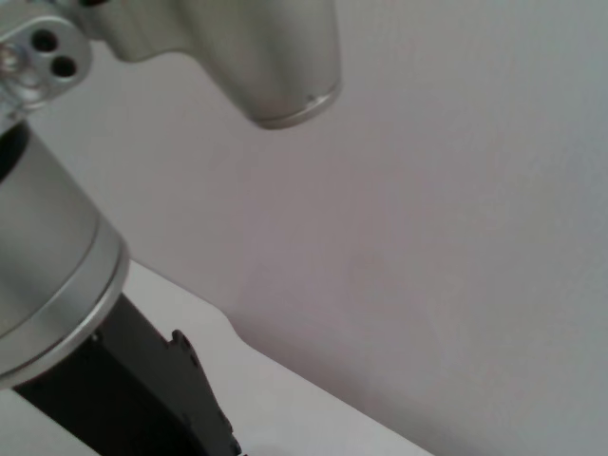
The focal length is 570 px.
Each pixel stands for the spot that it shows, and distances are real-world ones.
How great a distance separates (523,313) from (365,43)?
221mm

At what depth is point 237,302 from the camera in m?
0.541

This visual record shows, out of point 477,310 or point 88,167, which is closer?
point 477,310

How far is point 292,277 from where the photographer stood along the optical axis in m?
0.501

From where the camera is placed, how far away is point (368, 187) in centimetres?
43.8

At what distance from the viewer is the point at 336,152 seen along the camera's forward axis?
0.440 metres

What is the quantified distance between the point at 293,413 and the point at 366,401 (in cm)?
7.4

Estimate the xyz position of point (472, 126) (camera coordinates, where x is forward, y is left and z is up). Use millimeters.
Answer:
(389, -109, 69)

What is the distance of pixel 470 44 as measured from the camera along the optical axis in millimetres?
372

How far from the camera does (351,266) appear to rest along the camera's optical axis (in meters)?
0.468

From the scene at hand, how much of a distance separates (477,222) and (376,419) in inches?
8.36

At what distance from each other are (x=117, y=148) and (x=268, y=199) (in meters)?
0.166

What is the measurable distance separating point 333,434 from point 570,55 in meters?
0.327

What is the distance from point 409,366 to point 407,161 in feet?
0.563

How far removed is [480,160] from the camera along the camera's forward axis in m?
0.393

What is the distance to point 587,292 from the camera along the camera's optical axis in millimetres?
389

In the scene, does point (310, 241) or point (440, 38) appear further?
point (310, 241)

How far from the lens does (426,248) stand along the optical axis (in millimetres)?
433

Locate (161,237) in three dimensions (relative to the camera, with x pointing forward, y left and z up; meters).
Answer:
(0.559, 0.145, -0.007)

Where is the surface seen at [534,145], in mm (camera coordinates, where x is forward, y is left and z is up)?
(376, -145, 54)

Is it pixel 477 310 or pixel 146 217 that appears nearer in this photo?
pixel 477 310
